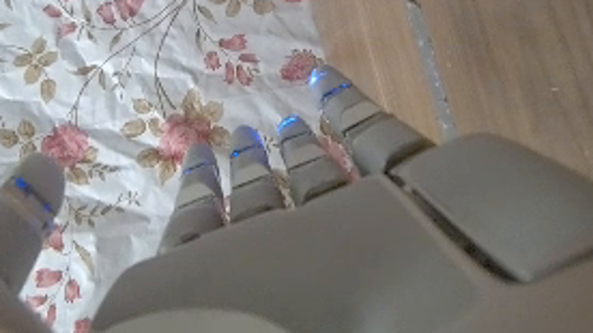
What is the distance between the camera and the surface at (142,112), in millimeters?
490 millimeters

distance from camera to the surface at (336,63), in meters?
0.489 meters

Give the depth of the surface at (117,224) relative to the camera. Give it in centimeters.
47.7 centimeters

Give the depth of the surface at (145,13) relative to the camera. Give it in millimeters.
497 millimeters

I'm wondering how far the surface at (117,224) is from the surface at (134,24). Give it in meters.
0.196 meters

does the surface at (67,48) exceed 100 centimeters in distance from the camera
nope

